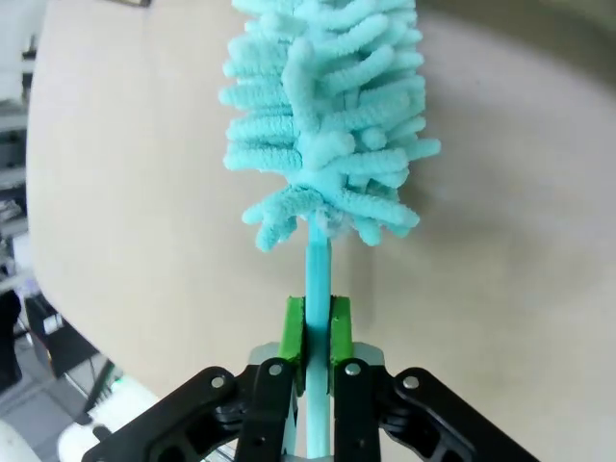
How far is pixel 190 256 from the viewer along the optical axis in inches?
10.28

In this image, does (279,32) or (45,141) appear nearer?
(279,32)

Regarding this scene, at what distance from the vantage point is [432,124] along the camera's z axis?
169mm

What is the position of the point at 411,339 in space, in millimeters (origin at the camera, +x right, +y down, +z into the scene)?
(66, 64, 209)

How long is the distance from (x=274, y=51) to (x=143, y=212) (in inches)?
8.10

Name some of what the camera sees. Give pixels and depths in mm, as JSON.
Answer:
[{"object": "teal duster", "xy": [322, 126], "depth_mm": 110}]

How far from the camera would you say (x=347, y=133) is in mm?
110

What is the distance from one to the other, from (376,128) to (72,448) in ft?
1.718

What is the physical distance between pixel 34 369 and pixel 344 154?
4043mm

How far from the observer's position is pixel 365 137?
0.112 m

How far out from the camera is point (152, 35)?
0.221 metres

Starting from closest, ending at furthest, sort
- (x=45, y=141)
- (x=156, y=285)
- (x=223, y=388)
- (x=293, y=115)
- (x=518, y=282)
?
(x=223, y=388) < (x=293, y=115) < (x=518, y=282) < (x=156, y=285) < (x=45, y=141)

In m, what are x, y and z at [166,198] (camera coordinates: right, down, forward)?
(-0.110, -0.031, 0.255)

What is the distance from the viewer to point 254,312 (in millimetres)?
251

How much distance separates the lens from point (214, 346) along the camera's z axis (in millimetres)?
280

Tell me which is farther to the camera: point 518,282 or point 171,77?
point 171,77

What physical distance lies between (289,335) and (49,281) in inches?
17.44

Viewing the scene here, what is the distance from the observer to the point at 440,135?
0.556ft
